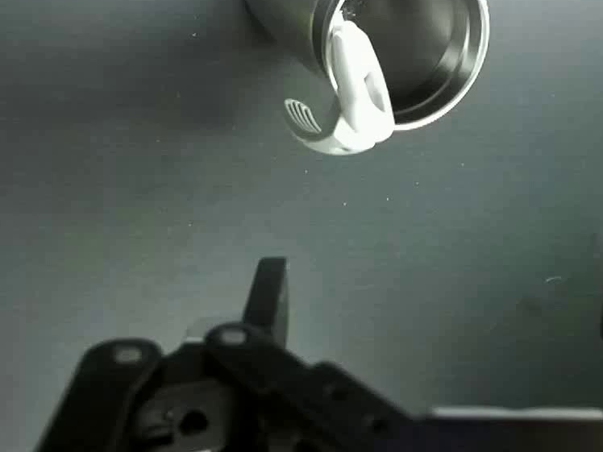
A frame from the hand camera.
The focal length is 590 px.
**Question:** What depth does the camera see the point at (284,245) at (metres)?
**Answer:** 0.594

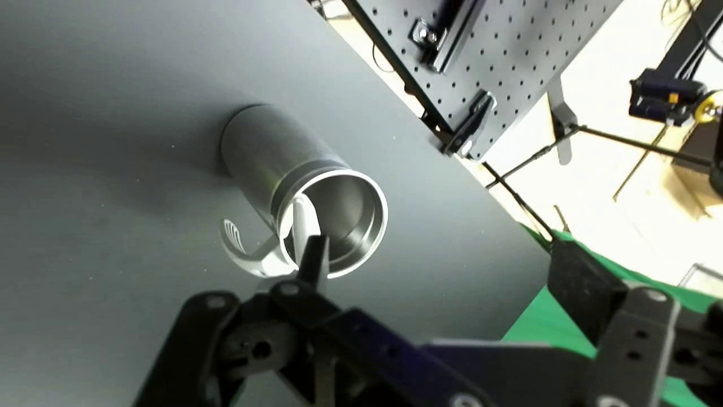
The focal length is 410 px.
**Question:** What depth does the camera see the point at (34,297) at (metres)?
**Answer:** 0.442

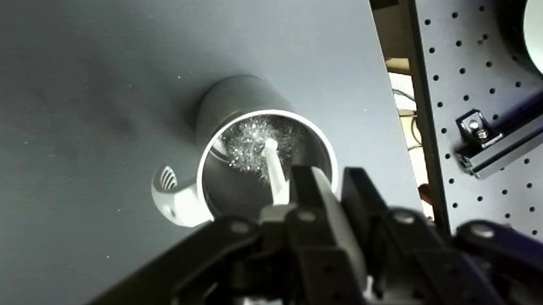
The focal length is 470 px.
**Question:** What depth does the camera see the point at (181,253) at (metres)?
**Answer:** 0.109

